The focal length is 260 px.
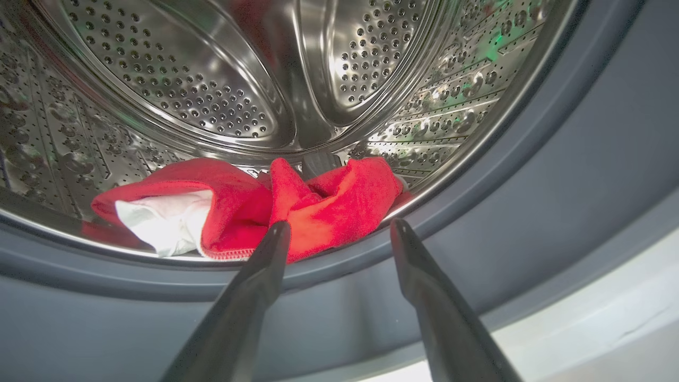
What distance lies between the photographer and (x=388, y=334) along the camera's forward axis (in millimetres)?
122

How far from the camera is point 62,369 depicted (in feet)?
0.353

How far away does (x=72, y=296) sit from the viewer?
129 millimetres

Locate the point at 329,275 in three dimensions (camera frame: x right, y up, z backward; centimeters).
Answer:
(-0.6, -5.2, -14.8)

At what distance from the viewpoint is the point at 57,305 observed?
0.405ft

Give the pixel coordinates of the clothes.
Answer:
[238,207]

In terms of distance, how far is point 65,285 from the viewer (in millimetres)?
131

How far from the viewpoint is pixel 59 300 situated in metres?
0.126

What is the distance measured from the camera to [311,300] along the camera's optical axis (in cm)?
14.6

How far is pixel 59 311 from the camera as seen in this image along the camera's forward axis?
0.403 feet
